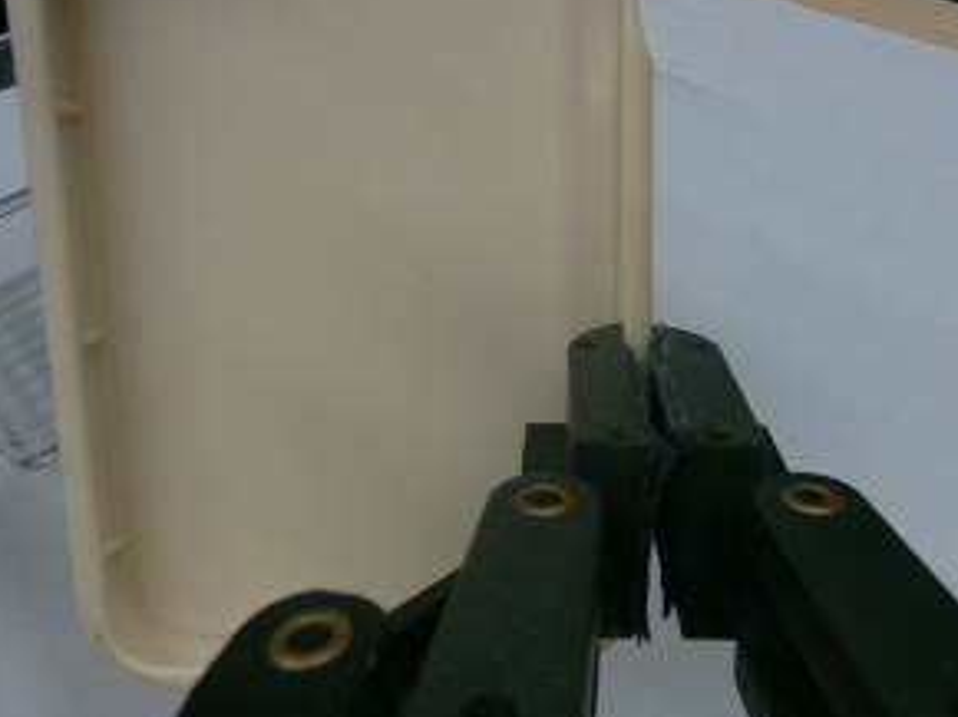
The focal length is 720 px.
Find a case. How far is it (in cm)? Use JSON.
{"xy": [338, 123], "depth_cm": 14.0}
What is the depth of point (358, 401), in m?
0.15
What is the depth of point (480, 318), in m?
0.15
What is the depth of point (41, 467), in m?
0.20
